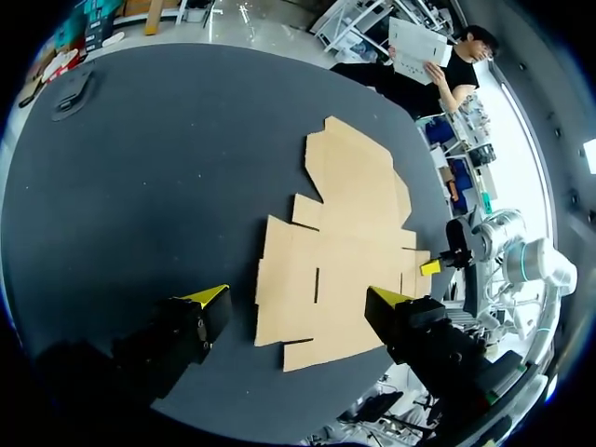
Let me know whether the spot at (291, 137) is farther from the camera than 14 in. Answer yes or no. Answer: no
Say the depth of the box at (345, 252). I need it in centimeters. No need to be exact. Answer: 26 cm
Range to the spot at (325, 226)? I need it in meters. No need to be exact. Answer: 0.26 m
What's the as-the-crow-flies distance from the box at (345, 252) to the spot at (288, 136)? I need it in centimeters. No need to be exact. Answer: 18 cm
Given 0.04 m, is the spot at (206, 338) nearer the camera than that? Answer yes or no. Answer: no
